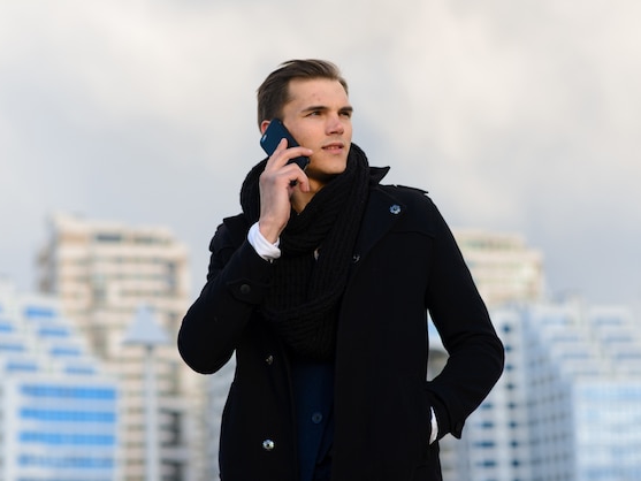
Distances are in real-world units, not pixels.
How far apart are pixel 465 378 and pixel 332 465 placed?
0.41 meters

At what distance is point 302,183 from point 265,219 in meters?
0.12

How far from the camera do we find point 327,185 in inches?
133

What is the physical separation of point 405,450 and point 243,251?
0.58 meters

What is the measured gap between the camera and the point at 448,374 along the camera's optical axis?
338 centimetres

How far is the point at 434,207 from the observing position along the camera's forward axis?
11.6 ft

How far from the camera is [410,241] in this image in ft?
11.2

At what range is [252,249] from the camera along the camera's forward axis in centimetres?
334

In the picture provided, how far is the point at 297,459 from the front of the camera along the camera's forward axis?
10.7ft

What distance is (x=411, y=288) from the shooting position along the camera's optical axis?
336cm

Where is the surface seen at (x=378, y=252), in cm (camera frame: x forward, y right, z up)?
(338, 13, -3)

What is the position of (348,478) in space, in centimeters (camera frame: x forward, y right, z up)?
(316, 6, -50)

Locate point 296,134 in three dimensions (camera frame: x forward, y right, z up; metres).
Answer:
(3.52, -0.06, 0.25)

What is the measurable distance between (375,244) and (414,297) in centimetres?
15

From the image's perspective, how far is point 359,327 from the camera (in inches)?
129

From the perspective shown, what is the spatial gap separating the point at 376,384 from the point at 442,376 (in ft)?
0.69

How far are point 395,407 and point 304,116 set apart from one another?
0.76 metres

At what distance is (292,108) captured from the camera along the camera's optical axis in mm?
3537
